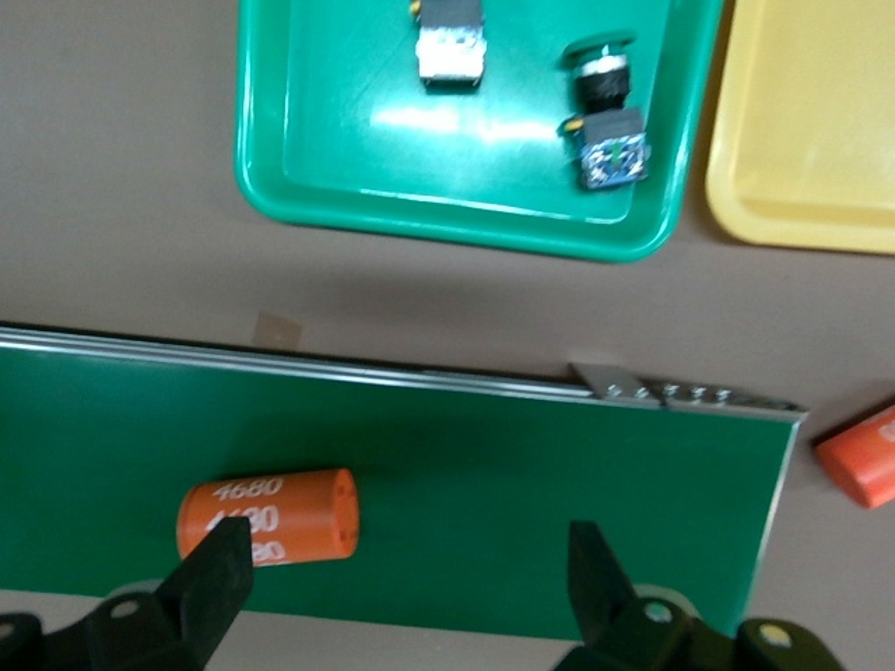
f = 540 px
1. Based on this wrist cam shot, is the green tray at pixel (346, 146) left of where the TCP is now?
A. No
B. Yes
B.
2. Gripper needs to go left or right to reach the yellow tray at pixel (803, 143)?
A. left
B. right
B.
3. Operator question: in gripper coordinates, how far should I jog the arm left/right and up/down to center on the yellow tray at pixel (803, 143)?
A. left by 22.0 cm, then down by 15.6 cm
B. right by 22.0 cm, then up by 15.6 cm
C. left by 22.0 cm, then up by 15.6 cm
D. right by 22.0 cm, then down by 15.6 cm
B.
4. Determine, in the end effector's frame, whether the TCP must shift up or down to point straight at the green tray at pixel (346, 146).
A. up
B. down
A.
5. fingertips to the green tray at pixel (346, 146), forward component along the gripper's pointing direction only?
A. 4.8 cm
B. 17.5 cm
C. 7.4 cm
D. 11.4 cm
B.
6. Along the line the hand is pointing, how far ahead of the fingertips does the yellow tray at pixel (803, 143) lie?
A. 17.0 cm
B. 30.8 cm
A.
